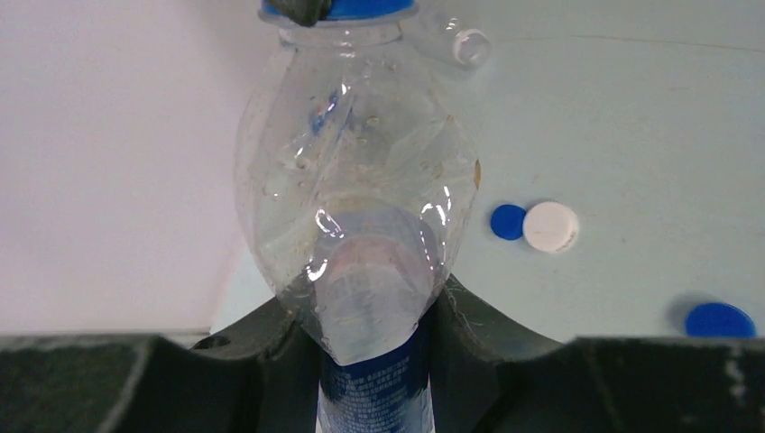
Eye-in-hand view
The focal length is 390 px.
object width the white cap at <550, 223> - 4.0 cm.
the white cap at <550, 223> camera range - 29.7 cm.
the small blue bottle cap at <508, 216> observed depth - 32.7 cm.
the small blue bottle cap at <508, 216> width estimate - 2.6 cm.
